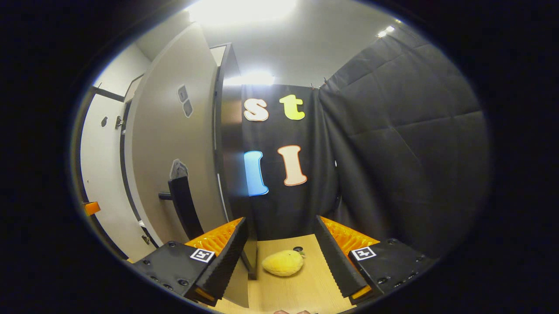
Between the spot at [278, 147] and the spot at [292, 264], the object deeper in the scene is the spot at [278, 147].
Between the spot at [235, 80] and the spot at [277, 198], the object deeper in the scene is the spot at [277, 198].
Between the spot at [253, 162] and the spot at [369, 116], the object deeper in the scene is the spot at [253, 162].
From the spot at [292, 264] to the spot at [278, 147] it is 81 centimeters.
